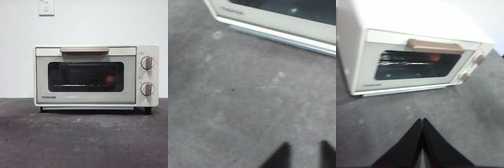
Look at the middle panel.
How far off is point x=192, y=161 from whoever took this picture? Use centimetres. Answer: Approx. 39.4 centimetres
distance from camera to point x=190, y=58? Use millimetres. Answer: Approx. 506 millimetres
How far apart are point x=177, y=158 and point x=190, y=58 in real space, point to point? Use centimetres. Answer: Approx. 16.5 centimetres
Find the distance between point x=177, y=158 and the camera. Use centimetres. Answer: Approx. 40.4 centimetres
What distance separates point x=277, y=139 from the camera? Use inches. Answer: Approx. 14.6 inches
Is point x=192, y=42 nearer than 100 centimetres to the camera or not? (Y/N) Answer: Y
